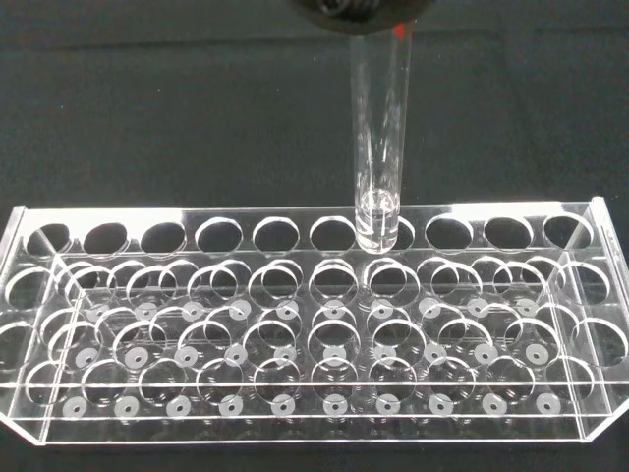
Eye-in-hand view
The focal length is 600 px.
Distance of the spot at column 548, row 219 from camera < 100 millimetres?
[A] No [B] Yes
A
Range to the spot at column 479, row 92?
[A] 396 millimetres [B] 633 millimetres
A
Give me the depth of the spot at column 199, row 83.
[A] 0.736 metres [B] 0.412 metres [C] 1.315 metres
B
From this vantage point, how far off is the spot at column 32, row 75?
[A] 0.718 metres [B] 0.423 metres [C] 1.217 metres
B
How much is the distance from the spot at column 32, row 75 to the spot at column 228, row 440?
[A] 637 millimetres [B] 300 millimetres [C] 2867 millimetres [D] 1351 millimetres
B
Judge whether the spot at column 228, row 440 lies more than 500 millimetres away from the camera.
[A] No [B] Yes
A
